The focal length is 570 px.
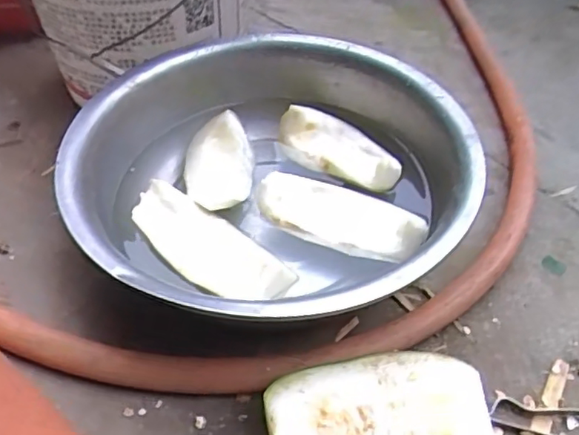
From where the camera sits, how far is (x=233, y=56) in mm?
583

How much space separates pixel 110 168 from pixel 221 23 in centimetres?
19.3

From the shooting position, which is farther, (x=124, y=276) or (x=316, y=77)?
(x=316, y=77)

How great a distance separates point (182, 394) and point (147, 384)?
0.089 ft

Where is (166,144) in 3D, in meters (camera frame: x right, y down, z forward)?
(-0.121, -0.072, 0.564)

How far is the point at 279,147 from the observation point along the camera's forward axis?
57.3 centimetres

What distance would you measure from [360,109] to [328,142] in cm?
5.1

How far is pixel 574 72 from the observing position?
750 mm

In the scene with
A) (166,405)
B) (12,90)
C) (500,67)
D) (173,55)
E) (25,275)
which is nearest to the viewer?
(166,405)

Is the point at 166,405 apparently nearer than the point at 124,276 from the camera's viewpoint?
No

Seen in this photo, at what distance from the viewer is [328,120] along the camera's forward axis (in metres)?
0.57

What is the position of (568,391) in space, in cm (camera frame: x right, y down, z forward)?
(20.7, 12.9, 42.5)

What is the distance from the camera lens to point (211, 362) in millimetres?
424

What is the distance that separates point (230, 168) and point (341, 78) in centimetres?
14.2

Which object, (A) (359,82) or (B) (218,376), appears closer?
(B) (218,376)

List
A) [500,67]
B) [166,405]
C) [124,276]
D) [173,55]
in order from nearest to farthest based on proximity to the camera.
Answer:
[124,276] → [166,405] → [173,55] → [500,67]

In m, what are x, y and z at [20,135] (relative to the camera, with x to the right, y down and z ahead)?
(-0.298, -0.091, 0.634)

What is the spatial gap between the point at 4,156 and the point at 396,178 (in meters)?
0.41

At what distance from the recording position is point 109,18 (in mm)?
534

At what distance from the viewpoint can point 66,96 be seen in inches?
26.18

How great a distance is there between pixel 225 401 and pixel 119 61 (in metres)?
0.35

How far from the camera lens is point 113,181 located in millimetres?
488

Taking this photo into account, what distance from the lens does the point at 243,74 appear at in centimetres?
59.4
